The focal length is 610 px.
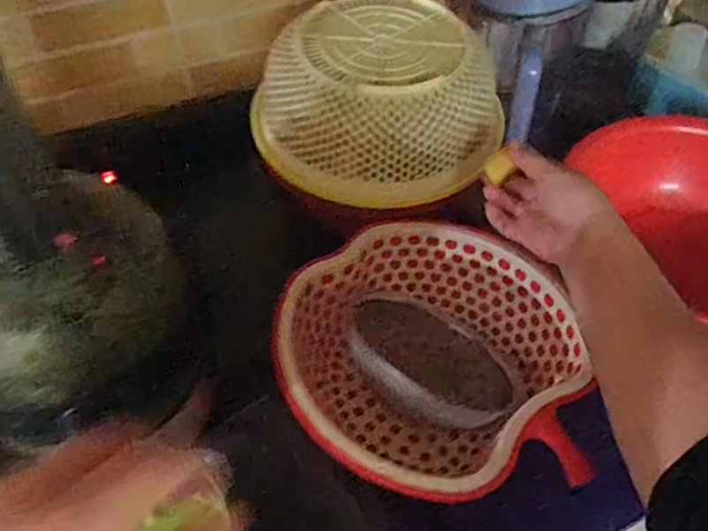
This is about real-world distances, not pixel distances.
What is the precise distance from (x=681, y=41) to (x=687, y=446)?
730mm

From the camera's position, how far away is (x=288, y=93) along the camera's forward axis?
2.121 feet

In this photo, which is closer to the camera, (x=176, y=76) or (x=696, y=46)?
(x=176, y=76)

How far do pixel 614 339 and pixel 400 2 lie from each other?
446 millimetres

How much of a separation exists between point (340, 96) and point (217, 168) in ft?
1.069

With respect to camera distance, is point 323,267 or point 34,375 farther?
point 323,267

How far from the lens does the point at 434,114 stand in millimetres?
597

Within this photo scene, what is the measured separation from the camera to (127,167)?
847mm

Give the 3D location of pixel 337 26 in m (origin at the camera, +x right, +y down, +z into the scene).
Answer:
(-0.018, -0.256, 0.650)

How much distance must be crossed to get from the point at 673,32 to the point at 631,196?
294mm

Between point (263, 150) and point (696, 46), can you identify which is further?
point (696, 46)

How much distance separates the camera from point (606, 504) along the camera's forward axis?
0.459 m

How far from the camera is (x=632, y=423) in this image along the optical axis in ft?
1.401

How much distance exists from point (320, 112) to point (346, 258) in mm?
153

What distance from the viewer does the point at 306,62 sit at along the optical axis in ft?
2.030

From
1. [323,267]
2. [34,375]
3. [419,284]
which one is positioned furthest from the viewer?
[419,284]

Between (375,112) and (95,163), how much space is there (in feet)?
1.432

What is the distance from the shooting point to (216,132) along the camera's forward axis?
0.850 metres

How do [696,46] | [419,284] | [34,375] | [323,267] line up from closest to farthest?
[34,375] → [323,267] → [419,284] → [696,46]

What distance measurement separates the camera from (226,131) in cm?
85.0

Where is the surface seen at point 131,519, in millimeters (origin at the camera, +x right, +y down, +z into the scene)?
(-75, 86, 205)

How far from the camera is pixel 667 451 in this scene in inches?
15.43

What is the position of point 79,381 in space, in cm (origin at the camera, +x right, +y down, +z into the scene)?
(-18.7, 7.9, 41.4)
